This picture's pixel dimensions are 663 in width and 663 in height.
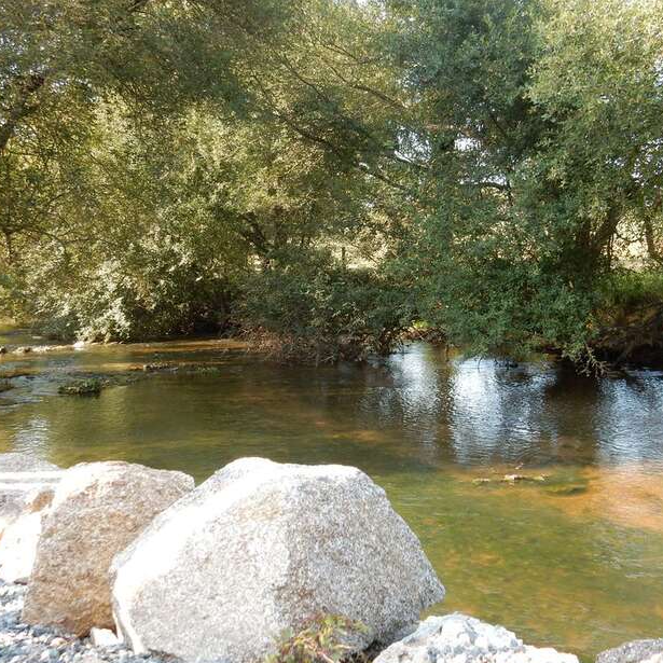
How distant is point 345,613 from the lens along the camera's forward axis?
411 cm

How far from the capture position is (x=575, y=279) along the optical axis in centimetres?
1535

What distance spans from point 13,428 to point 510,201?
37.8 feet

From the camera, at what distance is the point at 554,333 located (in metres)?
14.2

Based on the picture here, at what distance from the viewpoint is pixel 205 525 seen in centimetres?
433

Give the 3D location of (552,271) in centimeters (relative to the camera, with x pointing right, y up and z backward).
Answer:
(494, 135, -1526)

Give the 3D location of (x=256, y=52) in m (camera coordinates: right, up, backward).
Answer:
(-1.89, 6.99, -17.08)

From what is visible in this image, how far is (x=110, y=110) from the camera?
17.8 metres

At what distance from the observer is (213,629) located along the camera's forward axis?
13.1 ft

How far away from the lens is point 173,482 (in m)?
5.50

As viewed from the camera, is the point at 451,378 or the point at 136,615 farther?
the point at 451,378

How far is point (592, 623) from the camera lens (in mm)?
5813

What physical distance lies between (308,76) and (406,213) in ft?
18.1

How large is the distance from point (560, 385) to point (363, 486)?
13524mm

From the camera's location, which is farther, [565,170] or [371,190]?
[371,190]

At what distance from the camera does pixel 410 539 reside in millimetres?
4681

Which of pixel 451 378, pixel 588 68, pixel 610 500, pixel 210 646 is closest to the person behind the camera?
pixel 210 646

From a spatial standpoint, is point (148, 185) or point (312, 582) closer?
point (312, 582)

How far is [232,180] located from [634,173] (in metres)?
15.5

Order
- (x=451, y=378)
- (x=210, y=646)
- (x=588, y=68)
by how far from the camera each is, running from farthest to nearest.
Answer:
1. (x=451, y=378)
2. (x=588, y=68)
3. (x=210, y=646)

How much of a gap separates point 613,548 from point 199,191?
20.9 m

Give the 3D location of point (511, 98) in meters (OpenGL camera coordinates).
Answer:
(3.70, 4.78, -14.00)

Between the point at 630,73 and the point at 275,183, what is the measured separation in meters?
14.7
